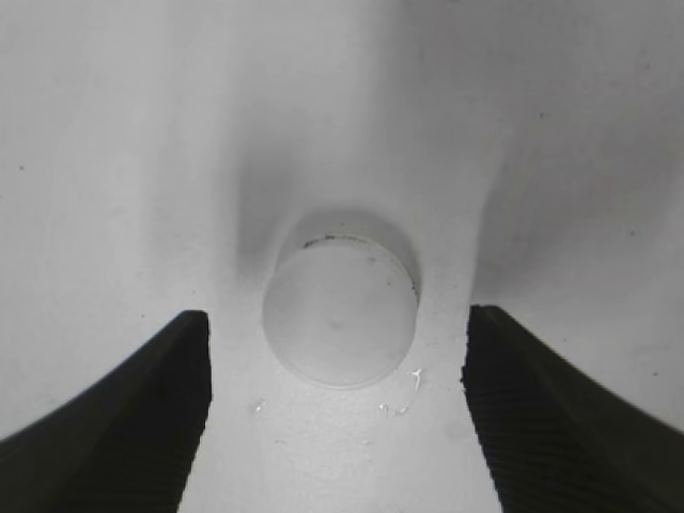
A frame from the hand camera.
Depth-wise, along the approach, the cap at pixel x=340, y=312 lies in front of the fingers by 24 millimeters.
